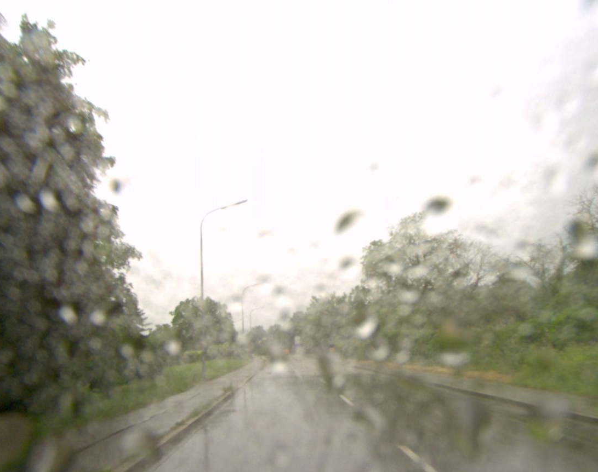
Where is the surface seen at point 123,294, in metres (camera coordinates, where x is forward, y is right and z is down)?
(17.03, -6.04, 2.02)

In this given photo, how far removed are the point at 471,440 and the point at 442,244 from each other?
241 ft

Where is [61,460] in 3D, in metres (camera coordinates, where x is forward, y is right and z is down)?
(6.76, -3.54, 3.27)

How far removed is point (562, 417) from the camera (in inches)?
382

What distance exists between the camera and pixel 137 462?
6370mm

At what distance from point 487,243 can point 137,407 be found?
6512cm

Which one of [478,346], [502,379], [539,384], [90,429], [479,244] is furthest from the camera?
[479,244]

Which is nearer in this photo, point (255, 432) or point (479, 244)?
point (255, 432)

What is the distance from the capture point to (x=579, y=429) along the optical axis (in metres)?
9.00

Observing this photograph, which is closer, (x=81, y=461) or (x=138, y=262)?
(x=81, y=461)

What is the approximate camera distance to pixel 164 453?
290 inches

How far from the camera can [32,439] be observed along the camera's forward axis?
767cm

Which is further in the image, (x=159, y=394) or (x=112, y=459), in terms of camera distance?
(x=159, y=394)

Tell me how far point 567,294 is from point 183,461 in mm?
70156

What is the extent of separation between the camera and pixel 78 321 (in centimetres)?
923

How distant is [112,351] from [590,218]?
49011mm

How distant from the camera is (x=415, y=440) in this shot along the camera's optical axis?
8.38 metres

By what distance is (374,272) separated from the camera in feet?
243

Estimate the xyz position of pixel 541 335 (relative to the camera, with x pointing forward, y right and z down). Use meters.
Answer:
(20.72, 10.12, 4.17)

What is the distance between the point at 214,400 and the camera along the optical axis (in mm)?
13658

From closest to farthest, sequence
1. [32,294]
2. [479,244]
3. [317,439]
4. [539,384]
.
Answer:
[32,294] < [317,439] < [539,384] < [479,244]

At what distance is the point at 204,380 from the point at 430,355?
15924 mm

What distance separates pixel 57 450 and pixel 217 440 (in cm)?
275
